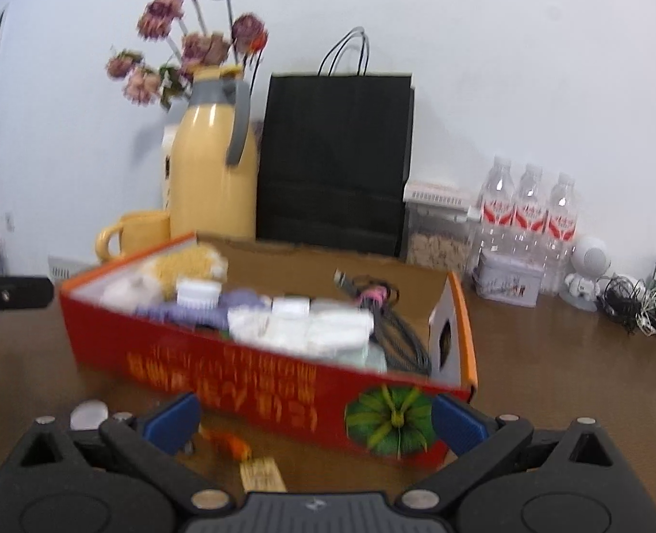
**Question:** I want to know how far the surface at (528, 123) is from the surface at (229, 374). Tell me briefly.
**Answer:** Around 642mm.

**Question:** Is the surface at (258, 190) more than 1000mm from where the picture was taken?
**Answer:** Nope.

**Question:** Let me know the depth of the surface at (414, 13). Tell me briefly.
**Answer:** The camera is 547mm from the surface at (414, 13).

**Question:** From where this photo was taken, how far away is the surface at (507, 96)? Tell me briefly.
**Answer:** Close to 546mm.

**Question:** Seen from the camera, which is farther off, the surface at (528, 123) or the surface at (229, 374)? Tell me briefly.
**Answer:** The more distant is the surface at (528, 123).

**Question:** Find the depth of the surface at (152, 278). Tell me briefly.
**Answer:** Approximately 303mm.

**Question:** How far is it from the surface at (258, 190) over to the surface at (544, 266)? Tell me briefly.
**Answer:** Somewhere around 526mm.

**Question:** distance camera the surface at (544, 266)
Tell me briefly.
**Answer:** Roughly 552mm.

